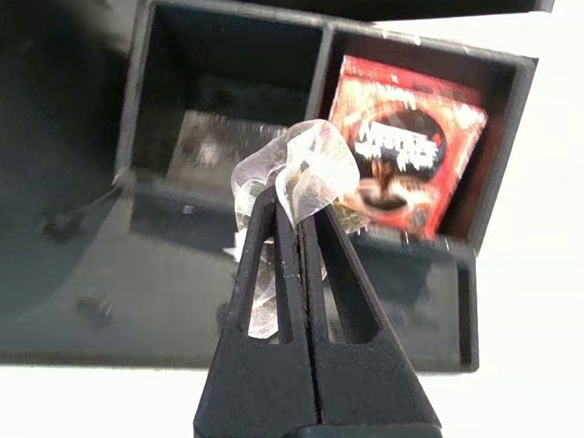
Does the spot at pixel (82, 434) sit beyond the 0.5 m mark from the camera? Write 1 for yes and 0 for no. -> 0
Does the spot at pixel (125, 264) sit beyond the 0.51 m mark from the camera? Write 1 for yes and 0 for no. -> 0
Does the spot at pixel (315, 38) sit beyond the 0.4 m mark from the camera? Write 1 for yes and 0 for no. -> 0
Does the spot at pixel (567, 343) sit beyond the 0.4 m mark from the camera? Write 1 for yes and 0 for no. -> 0
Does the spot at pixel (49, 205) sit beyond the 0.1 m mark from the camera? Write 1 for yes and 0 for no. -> 1
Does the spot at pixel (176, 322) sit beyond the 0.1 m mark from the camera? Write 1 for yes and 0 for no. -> 1
